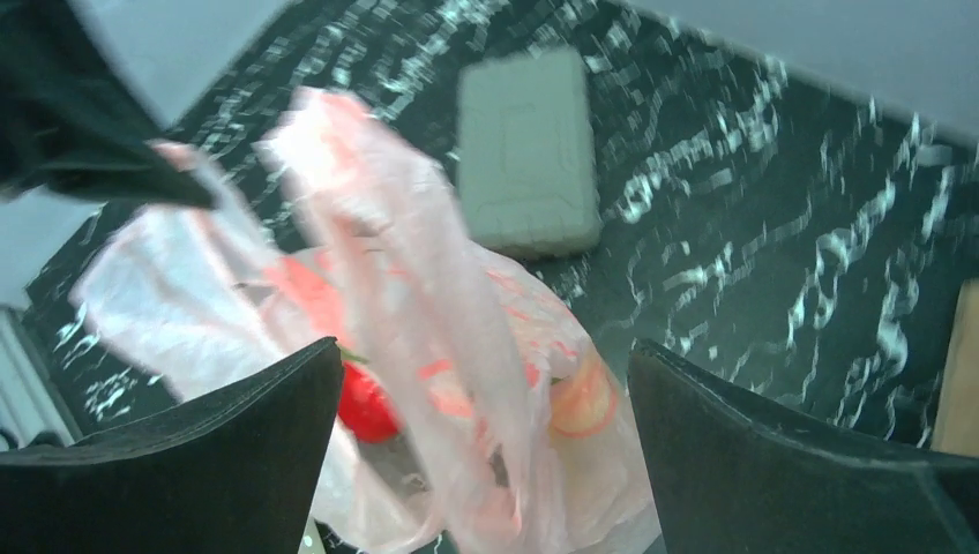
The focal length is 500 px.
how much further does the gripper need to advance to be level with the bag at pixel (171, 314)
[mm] ~88 mm
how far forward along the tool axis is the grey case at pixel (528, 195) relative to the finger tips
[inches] ~9.7 in
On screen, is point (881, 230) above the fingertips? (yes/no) Yes
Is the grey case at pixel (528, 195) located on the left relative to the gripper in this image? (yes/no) No
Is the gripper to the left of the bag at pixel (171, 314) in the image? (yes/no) No
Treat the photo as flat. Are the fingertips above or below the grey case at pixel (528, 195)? Below
